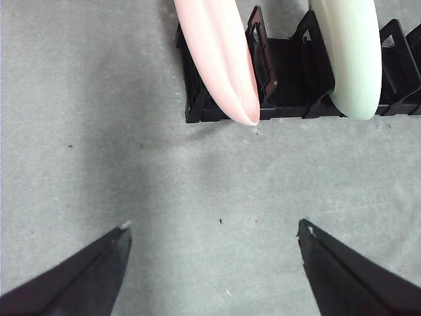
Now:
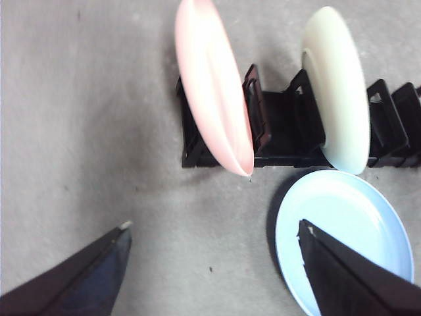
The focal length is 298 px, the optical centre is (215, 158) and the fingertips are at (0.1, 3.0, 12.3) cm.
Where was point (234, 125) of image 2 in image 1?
[238, 75]
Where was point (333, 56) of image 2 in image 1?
out of view
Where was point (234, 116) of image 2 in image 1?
[238, 66]
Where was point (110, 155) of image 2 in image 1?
[112, 112]
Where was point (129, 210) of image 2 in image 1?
[135, 166]
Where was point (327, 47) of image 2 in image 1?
out of view
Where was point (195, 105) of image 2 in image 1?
[197, 56]
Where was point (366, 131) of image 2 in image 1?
[378, 77]
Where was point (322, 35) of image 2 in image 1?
out of view
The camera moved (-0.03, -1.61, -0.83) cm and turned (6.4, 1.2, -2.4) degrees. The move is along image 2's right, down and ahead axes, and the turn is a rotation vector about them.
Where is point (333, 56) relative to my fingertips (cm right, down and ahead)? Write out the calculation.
Match in image 1: out of view, so can't triangulate
Estimated depth ≈ 29.3 cm
Right of the camera = (x - centre x) × depth / focal length = (333 - 215) × 29.3 / 298 = 11.6 cm
Down from the camera = (y - centre y) × depth / focal length = (56 - 158) × 29.3 / 298 = -10.0 cm
Offset = (right, down, depth) - fingertips = (11.6, -10.0, 29.3) - (0.1, 3.0, 12.3) = (11.5, -13.0, 17.0) cm
Is that point where the fingertips would close? no
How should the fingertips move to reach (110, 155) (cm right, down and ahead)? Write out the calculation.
Match in image 1: (112, 112)
Lens distortion: small
With the camera's turn undone = (112, 112) rotated by (-6.4, -1.2, 2.4) degrees = (108, 141)
Shift in y = 141 - 155 = -14 px
Pixels from centre = 141 - 158 = -17 px
Depth = (focal length × move down - pixels from centre × move ahead) / shift = (298 × (-1.61) - (-17) × (-0.83)) / (-14) = (-479.78 - 14.11) / (-14) = -493.89 / (-14) = 35.3 cm
Right of the camera = (x - centre x) × depth / focal length = (110 - 215) × 35.3 / 298 = -12.4 cm
Down from the camera = (y - centre y) × depth / focal length = (155 - 158) × 35.3 / 298 = -0.4 cm
Offset = (right, down, depth) - fingertips = (-12.4, -0.4, 35.3) - (0.1, 3.0, 12.3) = (-12.5, -3.4, 23.0) cm
Is that point where the fingertips would close? no
